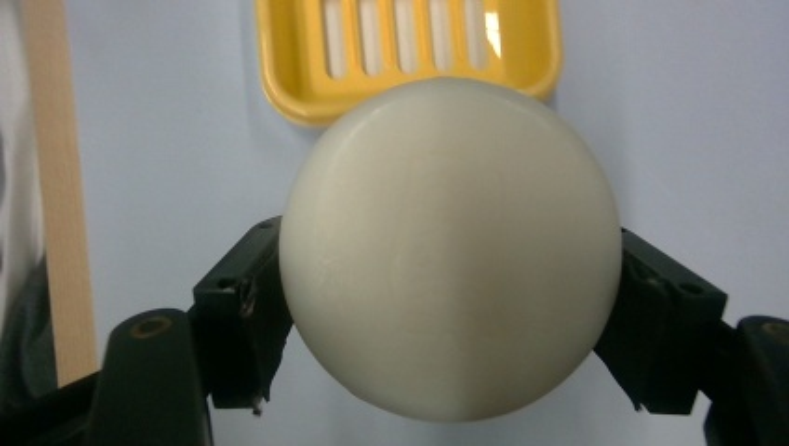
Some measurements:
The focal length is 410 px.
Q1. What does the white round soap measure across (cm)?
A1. 5.4 cm, roughly.

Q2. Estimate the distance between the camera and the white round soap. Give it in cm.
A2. I'd say 5.9 cm.

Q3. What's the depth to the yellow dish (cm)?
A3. Maybe 19.5 cm.

